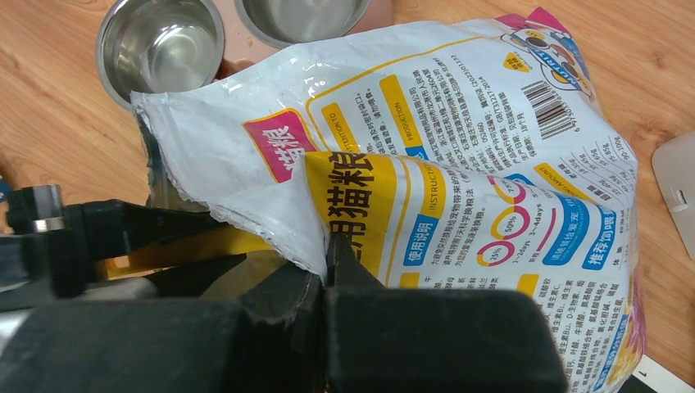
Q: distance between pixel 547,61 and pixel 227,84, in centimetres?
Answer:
18.1 centimetres
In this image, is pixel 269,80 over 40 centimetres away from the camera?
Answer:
no
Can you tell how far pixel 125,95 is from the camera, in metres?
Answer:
0.346 metres
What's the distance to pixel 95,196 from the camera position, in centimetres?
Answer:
39.3 centimetres
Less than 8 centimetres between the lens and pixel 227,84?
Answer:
no
